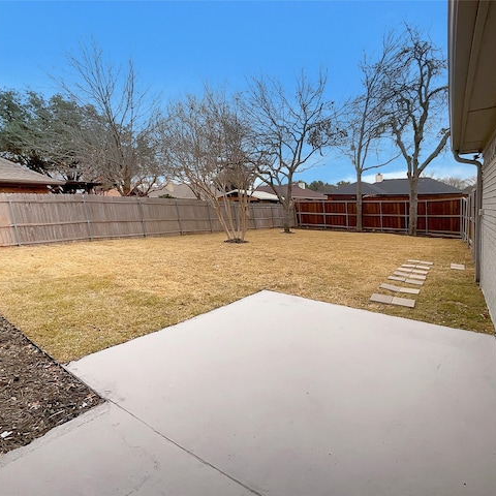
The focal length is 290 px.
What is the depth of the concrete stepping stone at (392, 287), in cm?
429.3
